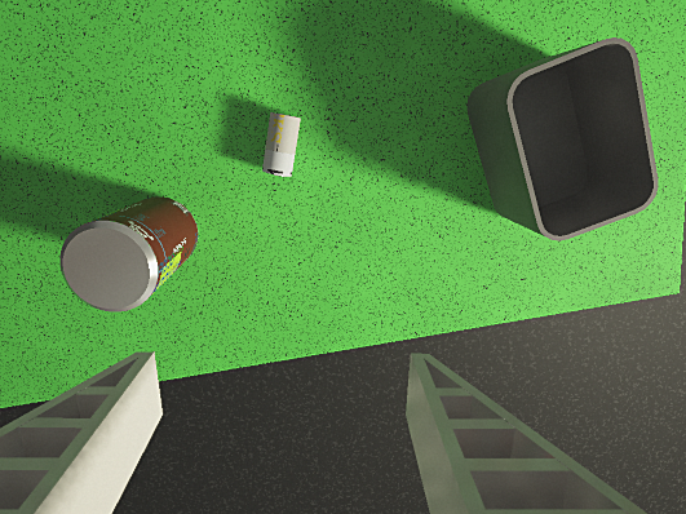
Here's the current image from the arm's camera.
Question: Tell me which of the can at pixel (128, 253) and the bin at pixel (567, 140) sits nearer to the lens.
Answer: Closer: the can

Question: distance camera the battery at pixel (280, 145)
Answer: Estimated at 38 centimetres.

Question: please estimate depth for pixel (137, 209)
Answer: 35 centimetres, roughly.

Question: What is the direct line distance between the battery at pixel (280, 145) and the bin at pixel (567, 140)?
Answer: Around 26 centimetres, point to point.

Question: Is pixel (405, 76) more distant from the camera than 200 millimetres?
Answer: Yes

